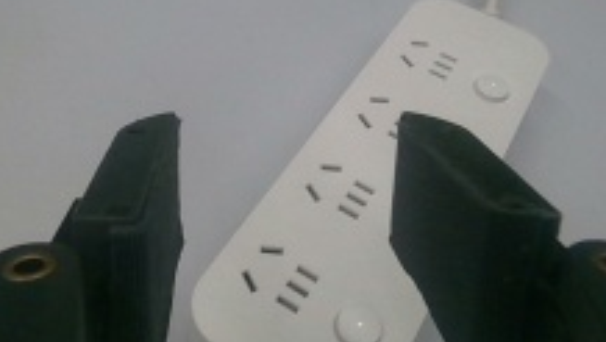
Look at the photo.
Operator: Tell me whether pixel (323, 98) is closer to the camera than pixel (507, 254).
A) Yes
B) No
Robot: B) No
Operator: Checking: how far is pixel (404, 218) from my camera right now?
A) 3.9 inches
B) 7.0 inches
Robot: A) 3.9 inches
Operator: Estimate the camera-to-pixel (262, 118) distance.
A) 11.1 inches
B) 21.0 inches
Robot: A) 11.1 inches
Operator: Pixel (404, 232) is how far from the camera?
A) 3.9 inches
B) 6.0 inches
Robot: A) 3.9 inches
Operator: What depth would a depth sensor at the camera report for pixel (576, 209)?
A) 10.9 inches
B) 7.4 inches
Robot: A) 10.9 inches
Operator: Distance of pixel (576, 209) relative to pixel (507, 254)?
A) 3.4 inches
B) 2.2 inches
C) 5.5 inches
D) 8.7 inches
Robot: D) 8.7 inches
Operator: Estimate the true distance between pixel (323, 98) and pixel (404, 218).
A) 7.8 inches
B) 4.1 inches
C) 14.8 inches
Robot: A) 7.8 inches
